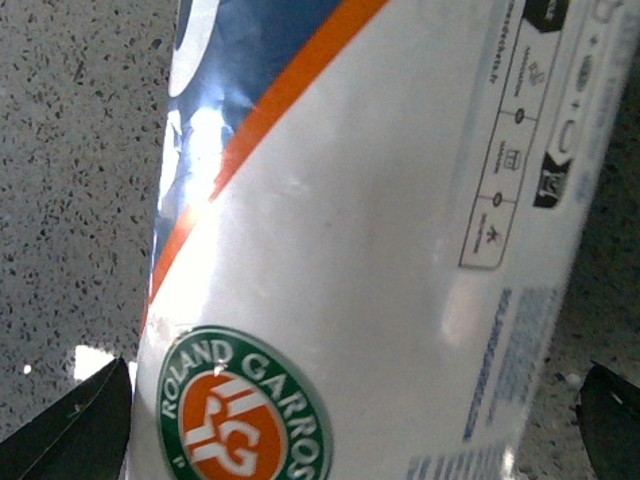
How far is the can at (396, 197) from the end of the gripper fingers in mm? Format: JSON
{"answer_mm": 44}
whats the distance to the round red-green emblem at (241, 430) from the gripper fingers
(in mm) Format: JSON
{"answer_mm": 28}
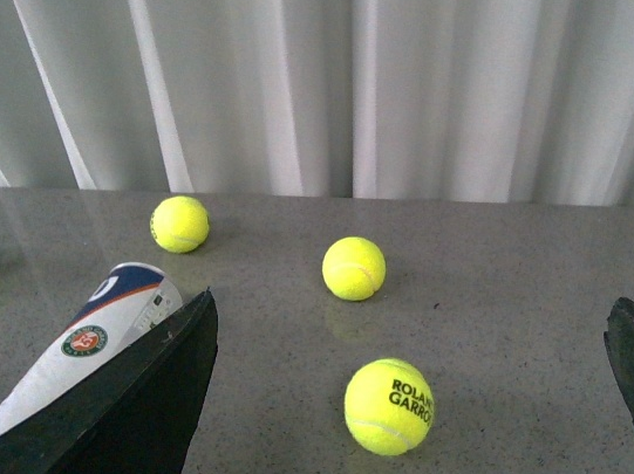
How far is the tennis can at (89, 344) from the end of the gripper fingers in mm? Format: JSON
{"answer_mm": 353}
